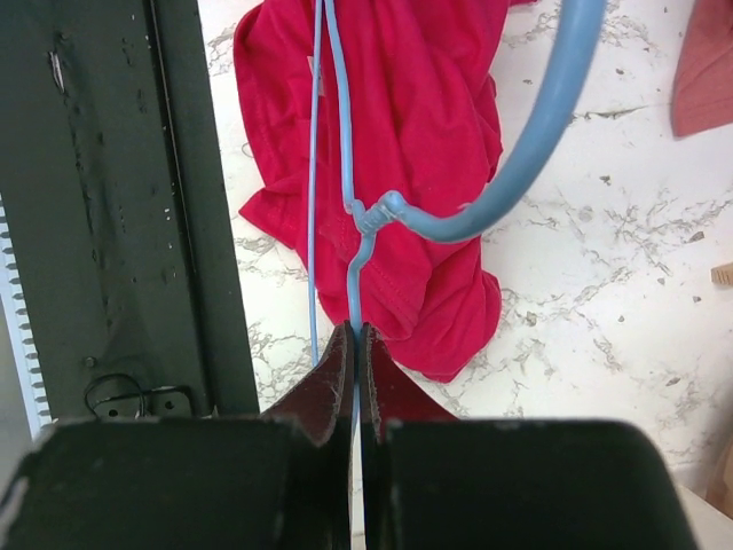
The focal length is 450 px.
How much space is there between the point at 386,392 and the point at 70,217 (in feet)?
1.020

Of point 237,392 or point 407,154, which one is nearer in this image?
point 407,154

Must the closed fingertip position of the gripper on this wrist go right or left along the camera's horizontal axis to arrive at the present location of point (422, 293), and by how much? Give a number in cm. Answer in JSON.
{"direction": "right", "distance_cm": 4.0}

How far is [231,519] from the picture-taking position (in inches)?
1.19

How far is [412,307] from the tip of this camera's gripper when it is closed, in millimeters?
155

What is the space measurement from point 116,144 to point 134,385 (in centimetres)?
17.4

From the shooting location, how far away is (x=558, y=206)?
36.0 centimetres

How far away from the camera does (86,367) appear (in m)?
0.324

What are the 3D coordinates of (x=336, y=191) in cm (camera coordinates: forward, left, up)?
(29.7, 1.9, 5.6)

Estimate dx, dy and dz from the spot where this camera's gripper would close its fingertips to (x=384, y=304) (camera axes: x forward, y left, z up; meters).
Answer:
(0.155, -0.015, 0.002)

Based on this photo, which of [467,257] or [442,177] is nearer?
[442,177]

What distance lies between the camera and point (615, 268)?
1.227 ft

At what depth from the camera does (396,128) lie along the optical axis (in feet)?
0.952

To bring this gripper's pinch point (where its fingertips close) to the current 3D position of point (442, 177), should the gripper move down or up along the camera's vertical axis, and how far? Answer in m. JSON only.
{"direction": "up", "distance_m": 0.084}

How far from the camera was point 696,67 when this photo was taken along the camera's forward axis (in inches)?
13.81

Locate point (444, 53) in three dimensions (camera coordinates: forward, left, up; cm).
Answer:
(27.9, -5.0, 14.0)

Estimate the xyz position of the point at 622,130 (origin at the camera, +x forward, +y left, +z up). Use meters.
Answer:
(0.359, -0.209, 0.118)

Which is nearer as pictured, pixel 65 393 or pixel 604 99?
pixel 65 393

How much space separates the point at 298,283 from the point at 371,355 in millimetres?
233

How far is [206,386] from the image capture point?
0.343 meters

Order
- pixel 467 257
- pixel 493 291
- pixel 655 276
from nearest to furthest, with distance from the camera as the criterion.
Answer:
pixel 467 257 < pixel 493 291 < pixel 655 276

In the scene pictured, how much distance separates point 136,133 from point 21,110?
0.239 feet

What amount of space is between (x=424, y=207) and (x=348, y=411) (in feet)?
0.757

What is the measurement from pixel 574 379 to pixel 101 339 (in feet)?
1.242

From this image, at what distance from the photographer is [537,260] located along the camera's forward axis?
364 mm

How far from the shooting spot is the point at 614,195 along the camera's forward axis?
0.365m

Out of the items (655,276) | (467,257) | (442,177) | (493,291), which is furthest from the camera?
(655,276)
